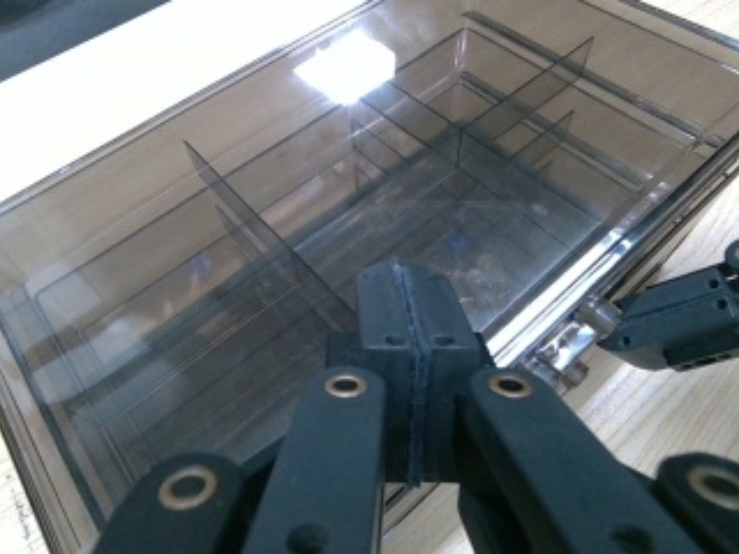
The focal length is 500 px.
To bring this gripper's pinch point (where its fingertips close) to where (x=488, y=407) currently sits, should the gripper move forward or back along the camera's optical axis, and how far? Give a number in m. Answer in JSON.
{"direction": "back", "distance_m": 0.046}

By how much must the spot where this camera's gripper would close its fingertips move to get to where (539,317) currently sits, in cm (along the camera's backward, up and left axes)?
(-0.4, -0.2, -3.5)

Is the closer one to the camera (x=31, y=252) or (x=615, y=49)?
(x=31, y=252)

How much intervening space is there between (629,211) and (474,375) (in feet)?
0.267

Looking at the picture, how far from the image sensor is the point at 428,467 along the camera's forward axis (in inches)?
3.33

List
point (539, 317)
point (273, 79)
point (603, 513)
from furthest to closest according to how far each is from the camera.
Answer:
point (273, 79) → point (539, 317) → point (603, 513)

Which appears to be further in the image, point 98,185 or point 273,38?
point 273,38

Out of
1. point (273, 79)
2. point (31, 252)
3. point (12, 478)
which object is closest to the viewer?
point (31, 252)

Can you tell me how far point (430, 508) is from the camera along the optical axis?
0.191 meters

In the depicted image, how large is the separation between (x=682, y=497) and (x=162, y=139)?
0.164 metres

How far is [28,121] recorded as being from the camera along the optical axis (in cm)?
31.2

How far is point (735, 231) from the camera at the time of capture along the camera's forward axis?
0.825ft

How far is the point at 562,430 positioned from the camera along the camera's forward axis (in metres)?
0.063

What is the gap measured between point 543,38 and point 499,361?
0.510 ft

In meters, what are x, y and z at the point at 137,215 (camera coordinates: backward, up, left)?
(-0.171, 0.021, 0.081)

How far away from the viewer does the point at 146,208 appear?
171mm

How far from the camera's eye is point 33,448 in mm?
105

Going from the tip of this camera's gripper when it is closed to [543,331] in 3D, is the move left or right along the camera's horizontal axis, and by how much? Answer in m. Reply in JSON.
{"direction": "right", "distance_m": 0.036}

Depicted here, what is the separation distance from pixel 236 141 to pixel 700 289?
156 millimetres

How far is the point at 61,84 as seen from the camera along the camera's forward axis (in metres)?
0.330

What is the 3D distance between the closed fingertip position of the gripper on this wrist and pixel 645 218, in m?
0.071

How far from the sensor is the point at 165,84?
12.81 inches

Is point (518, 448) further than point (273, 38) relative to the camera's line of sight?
No

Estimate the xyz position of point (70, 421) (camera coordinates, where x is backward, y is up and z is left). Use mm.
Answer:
(-117, -35, 72)

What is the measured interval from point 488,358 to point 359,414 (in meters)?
0.029

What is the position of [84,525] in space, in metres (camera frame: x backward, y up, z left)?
(-0.097, -0.050, 0.057)
